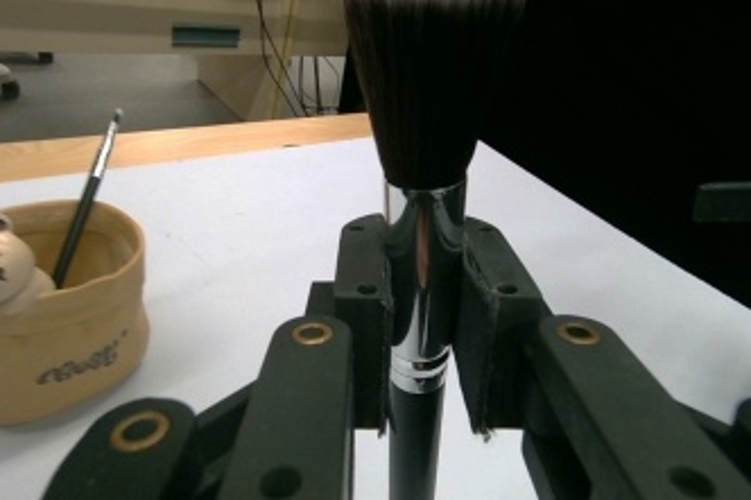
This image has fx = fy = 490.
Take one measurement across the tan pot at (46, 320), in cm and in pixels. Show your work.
Actual size ≈ 9.7 cm
Edges: (6, 208), (80, 403)
Size in pixels = √((80 − 6)² + (403 − 208)²) = 209 px
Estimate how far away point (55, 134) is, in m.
1.510
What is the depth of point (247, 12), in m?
1.528
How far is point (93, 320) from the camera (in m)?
0.212
